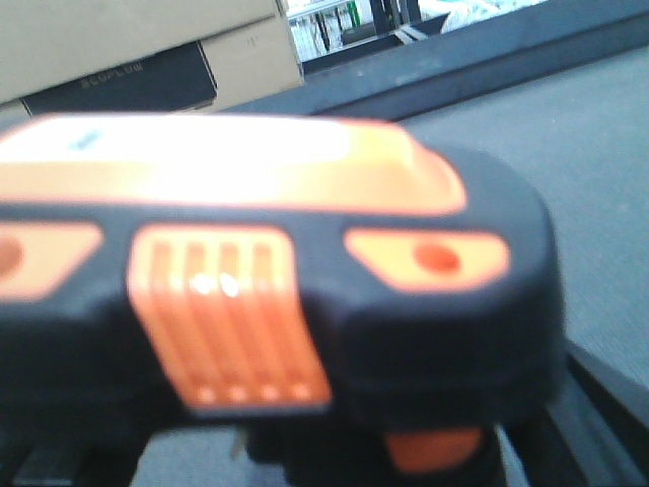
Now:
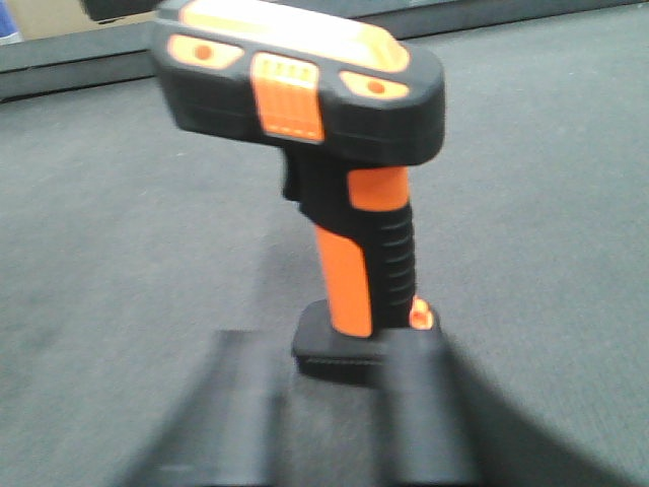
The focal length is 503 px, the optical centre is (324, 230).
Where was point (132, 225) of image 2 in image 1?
hidden
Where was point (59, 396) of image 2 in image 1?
out of view
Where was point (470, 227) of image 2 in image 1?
hidden
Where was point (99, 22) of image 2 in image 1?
hidden
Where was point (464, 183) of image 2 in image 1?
hidden
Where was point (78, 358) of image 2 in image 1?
out of view
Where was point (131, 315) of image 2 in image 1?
out of view
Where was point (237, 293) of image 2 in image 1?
out of view
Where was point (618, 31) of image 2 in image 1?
[641, 79]
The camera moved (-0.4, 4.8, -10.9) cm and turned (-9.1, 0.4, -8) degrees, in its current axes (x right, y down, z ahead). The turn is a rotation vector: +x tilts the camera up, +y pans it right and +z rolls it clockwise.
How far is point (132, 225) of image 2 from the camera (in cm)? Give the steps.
Same point in image 1: hidden, so can't triangulate
Depth by eye ≈ 43.1 cm
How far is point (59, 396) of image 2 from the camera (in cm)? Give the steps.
Same point in image 1: out of view, so can't triangulate
Depth by eye ≈ 28.8 cm
